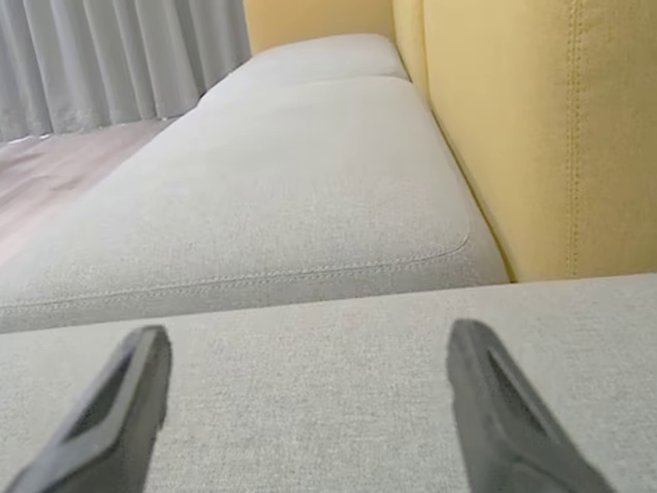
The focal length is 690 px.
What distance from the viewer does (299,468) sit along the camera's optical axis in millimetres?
293

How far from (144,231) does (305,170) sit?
21.2 centimetres

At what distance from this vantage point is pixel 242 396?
35.6cm

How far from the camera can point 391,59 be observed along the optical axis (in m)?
1.992

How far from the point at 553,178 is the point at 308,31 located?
7.872ft

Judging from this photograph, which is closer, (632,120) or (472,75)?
(632,120)

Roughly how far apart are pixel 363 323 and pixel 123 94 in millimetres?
3726

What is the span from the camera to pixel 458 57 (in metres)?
1.022

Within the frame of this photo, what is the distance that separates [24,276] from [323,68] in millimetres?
1302

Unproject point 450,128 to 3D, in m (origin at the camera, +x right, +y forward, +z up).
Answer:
(0.204, 1.179, 0.197)

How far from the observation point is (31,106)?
3.884 metres

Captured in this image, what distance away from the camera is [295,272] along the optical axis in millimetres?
641

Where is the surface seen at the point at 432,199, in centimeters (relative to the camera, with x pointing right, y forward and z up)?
(11.0, 74.0, 4.9)

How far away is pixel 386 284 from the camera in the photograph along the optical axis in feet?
2.073

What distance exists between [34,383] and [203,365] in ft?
0.352

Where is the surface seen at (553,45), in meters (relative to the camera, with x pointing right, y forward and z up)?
(0.172, 0.544, 0.154)

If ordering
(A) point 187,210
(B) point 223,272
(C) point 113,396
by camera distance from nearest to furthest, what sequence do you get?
(C) point 113,396 → (B) point 223,272 → (A) point 187,210

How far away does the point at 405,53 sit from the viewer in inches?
79.72

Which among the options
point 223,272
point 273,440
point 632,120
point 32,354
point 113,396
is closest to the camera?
point 113,396

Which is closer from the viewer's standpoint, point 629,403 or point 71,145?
point 629,403

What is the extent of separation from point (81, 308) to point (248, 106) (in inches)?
30.49

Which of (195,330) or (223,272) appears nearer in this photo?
(195,330)

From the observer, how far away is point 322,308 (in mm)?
479
